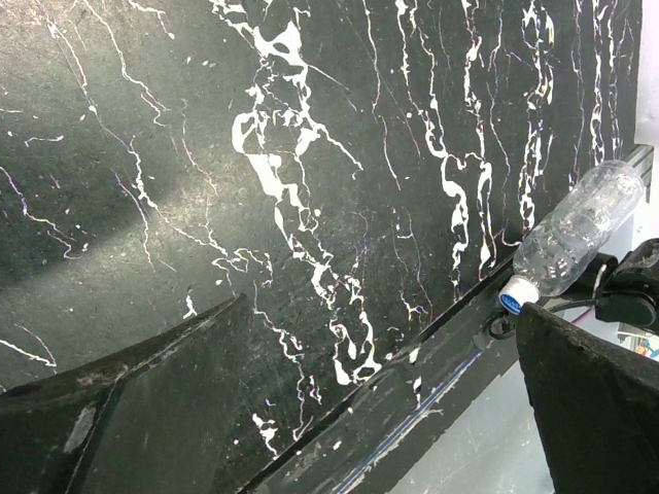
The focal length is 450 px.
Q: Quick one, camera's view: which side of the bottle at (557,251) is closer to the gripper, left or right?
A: Left.
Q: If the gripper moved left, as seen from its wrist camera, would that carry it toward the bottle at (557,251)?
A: No.
